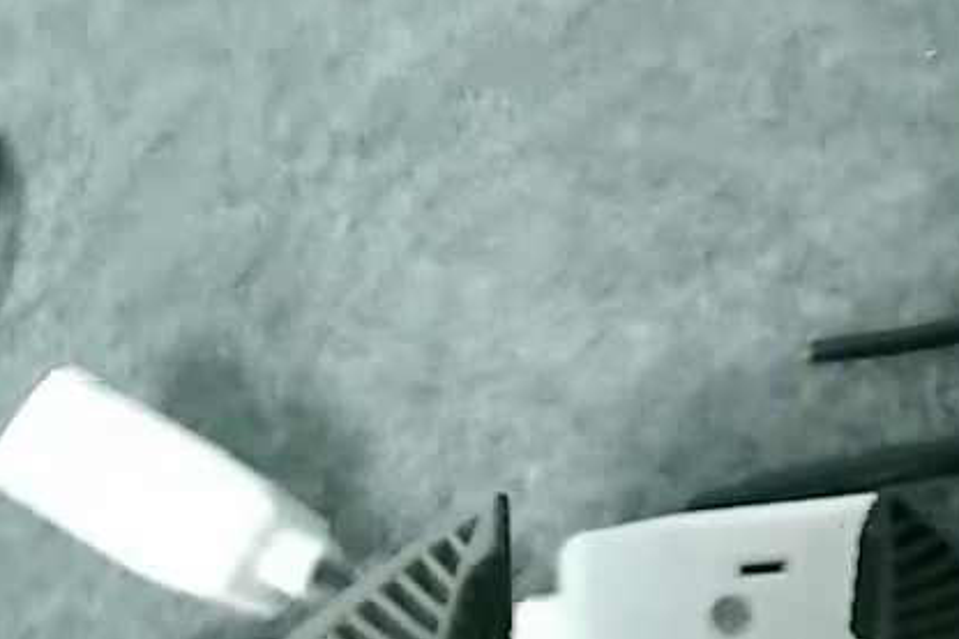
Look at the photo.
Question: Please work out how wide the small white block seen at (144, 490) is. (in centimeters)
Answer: About 2.3 cm.

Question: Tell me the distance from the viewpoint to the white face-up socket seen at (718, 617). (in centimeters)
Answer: About 14.1 cm.

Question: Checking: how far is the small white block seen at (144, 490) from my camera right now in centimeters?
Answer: About 16.2 cm.

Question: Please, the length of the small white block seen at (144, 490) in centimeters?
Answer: About 5.7 cm.

